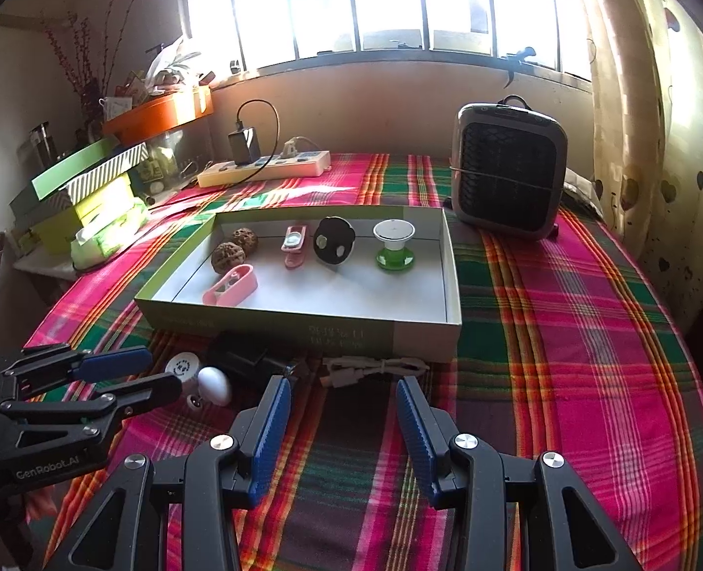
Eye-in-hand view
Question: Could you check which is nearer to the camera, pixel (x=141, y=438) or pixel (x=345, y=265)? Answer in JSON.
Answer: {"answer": "pixel (x=141, y=438)"}

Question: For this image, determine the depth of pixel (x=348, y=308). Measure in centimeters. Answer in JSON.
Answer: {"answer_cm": 22}

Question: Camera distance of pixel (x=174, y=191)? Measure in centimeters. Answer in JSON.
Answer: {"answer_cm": 54}

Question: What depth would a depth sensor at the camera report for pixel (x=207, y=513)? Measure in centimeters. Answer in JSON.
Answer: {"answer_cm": 5}

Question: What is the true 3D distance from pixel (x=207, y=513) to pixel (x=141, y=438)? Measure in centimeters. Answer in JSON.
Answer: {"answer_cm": 15}

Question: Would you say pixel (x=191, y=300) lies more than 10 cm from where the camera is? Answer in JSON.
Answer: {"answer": true}

